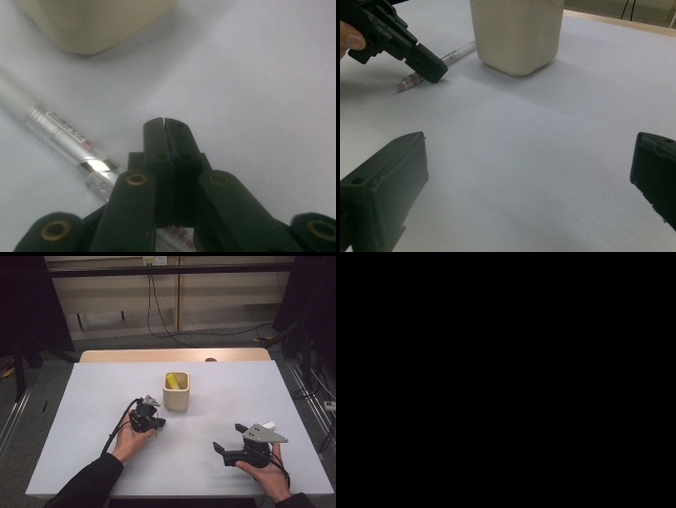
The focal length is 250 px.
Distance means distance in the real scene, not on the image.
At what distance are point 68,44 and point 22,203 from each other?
0.232 feet

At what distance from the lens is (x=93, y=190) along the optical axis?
99mm

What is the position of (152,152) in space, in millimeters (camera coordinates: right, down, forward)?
(-5, 8, 79)

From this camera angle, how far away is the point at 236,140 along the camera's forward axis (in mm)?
125

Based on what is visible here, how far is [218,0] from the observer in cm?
16.2

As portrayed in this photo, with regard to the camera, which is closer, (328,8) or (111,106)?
(111,106)

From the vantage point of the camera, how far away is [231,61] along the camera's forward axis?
145 millimetres

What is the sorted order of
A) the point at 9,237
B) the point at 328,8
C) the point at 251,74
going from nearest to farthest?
the point at 9,237 → the point at 251,74 → the point at 328,8

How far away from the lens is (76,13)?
0.092 metres

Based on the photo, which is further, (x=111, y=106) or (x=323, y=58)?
(x=323, y=58)

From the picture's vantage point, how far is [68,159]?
10.2 cm

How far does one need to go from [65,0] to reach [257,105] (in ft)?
0.339

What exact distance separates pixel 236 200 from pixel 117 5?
0.085 m

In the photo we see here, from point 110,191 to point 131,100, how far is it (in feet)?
0.158

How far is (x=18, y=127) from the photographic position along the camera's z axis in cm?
10.2

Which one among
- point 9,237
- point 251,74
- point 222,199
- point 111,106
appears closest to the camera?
point 222,199

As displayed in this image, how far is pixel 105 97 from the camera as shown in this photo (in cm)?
11.8

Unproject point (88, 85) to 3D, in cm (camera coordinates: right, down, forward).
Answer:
(-3.9, -2.0, 11.8)

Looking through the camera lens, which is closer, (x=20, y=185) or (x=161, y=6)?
(x=20, y=185)

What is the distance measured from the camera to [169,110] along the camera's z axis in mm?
123

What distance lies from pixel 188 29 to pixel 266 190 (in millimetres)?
96

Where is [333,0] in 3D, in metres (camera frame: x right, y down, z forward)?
(0.114, -0.088, 0.187)

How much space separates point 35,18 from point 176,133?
0.275ft
